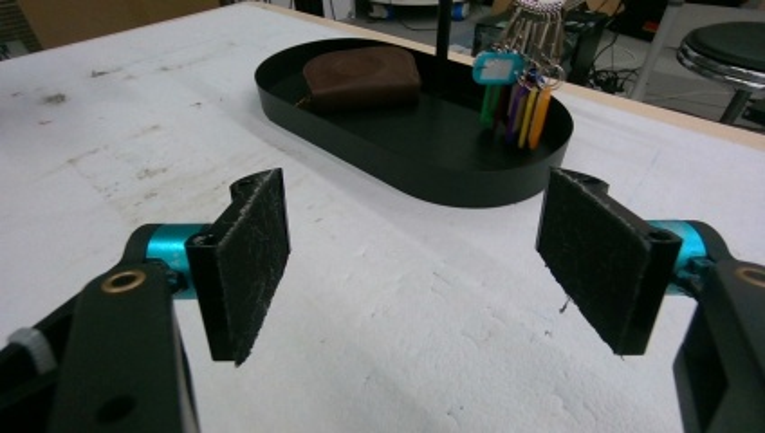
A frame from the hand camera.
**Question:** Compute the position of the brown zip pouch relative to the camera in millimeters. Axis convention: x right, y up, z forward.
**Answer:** (-20, 124, 353)

